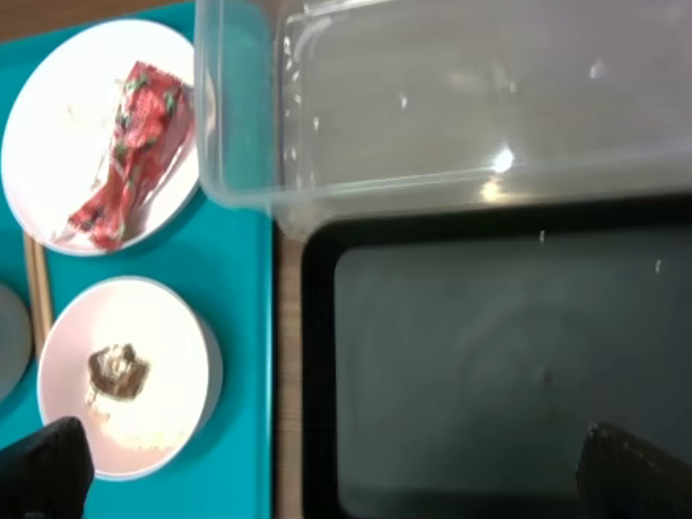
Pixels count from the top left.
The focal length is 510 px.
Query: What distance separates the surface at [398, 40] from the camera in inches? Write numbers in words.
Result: Fourteen inches
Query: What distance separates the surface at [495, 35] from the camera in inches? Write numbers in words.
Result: Thirteen inches
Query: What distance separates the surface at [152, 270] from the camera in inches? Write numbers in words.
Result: Fifteen inches
